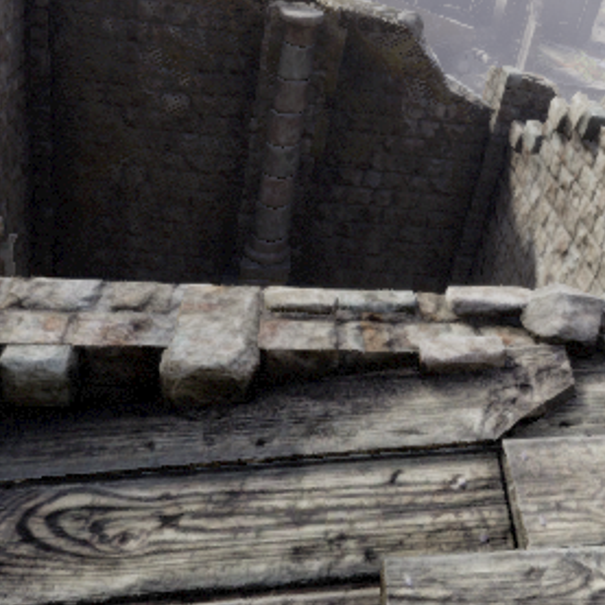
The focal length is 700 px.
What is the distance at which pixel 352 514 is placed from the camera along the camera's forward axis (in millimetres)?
4100

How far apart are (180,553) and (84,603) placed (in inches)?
18.5

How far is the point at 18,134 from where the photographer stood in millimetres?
12807

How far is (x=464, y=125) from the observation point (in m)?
13.8

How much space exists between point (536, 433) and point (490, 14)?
48264 millimetres

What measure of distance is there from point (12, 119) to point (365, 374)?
999cm

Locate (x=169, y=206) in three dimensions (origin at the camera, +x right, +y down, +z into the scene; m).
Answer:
(-2.60, -2.05, 14.74)

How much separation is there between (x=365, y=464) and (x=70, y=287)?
215cm

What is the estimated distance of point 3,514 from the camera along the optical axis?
4366mm

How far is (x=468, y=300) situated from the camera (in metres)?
4.83

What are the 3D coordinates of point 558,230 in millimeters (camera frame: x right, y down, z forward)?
(4261, -1186, 11068)

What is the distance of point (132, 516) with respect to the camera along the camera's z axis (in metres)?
4.26

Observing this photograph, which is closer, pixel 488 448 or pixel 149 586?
pixel 149 586

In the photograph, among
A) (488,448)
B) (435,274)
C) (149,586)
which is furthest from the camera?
(435,274)

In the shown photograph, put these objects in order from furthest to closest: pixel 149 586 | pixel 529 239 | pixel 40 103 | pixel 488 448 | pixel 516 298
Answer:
pixel 40 103 → pixel 529 239 → pixel 516 298 → pixel 488 448 → pixel 149 586

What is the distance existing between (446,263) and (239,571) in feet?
41.0

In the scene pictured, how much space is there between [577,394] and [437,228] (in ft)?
36.3

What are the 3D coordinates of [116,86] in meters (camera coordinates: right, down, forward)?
(-3.36, -4.07, 13.21)

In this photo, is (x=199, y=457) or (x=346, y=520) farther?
(x=199, y=457)

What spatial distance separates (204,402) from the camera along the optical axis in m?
4.51

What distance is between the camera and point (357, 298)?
15.9ft

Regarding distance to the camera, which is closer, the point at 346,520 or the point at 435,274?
the point at 346,520

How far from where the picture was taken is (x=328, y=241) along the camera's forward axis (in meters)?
15.3
